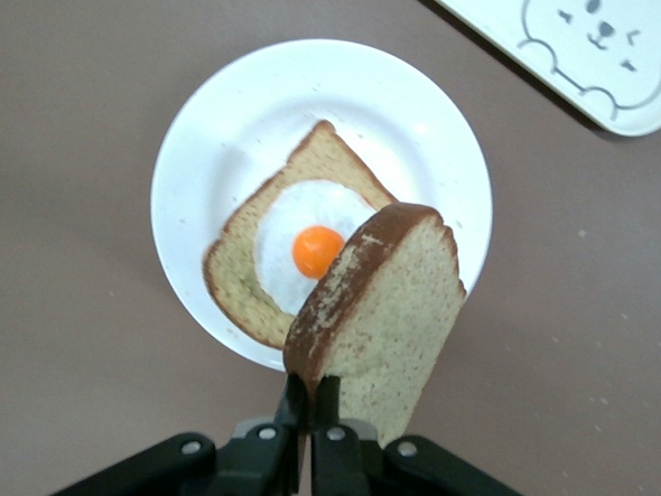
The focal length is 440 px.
Given point (580, 29) and point (469, 440), the farther one from the lens is point (469, 440).
Seen from the camera, point (306, 194) lies at a depth of 290 millimeters.
Comparing how far point (99, 462) and point (286, 27) are from the camera, the nearer is point (286, 27).
In camera coordinates, point (57, 260) has a depth of 332 millimeters.
The camera is separated from point (55, 261) by 332 millimeters.
The direct distance between point (469, 440) and point (99, 462) works out to 316 millimeters.
The real-world distance between point (286, 27) and point (306, 194) is approximately 115 millimeters.
